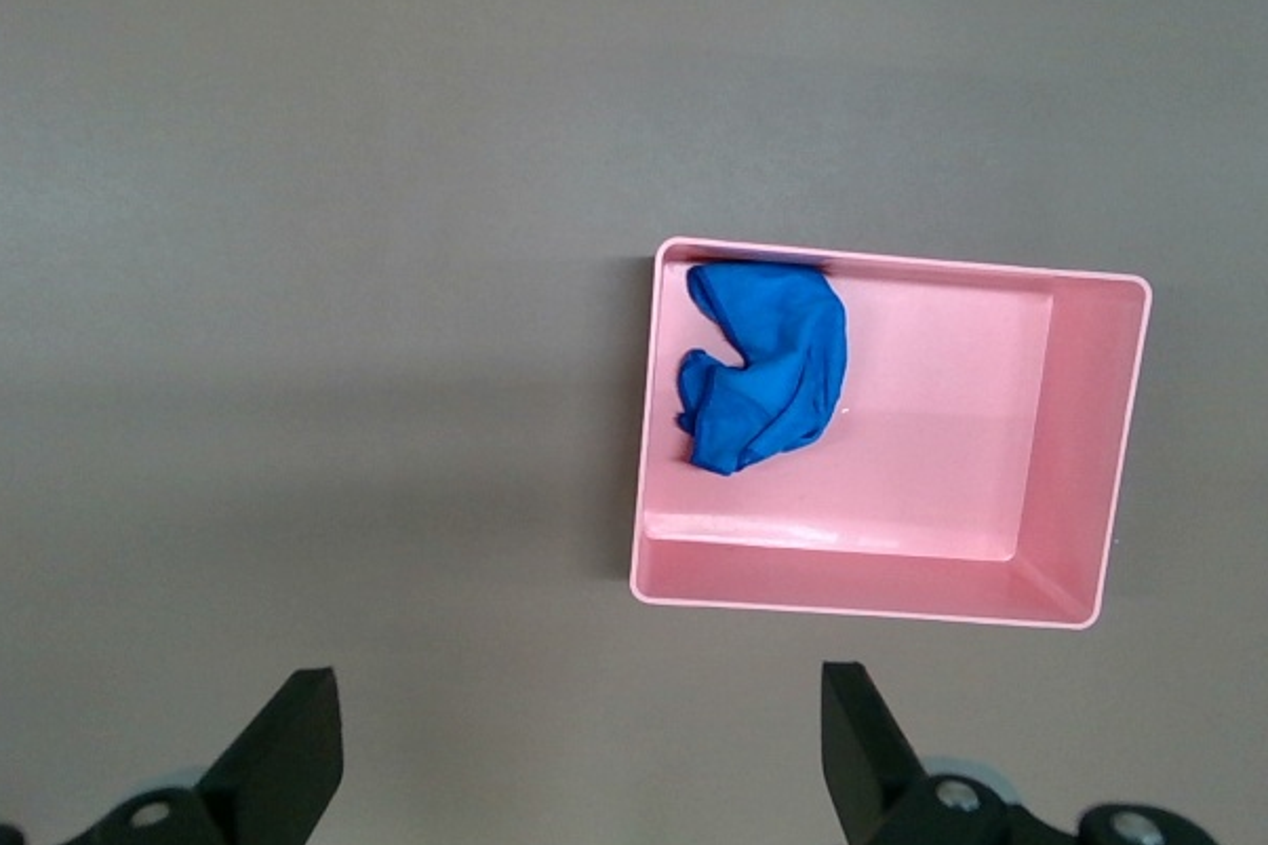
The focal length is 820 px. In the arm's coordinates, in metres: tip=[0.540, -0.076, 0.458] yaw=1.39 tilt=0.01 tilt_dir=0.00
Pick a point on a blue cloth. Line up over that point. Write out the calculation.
Blue cloth: at (763, 409)
Where the gripper would land: (613, 384)
Gap right in the image ≈ 0.107 m
Gap up in the image ≈ -0.012 m
Image right, in the arm's axes = (cos(yaw), sin(yaw)) = (cos(1.39), sin(1.39)) = (0.180, 0.984)
Image up, in the arm's axes = (-sin(yaw), cos(yaw)) = (-0.984, 0.180)
Move = gap right · image right + gap up · image up = 0.107 · (0.180, 0.984) + (-0.012) · (-0.984, 0.180) = (0.031, 0.103) m
New position = tip + move = (0.540, -0.076) + (0.031, 0.103) = (0.571, 0.027) m
Length of the move = √(0.031² + 0.103²) = 0.108 m
Lined up already (within 0.02 m)? 0.108 ≥ 0.02, so no
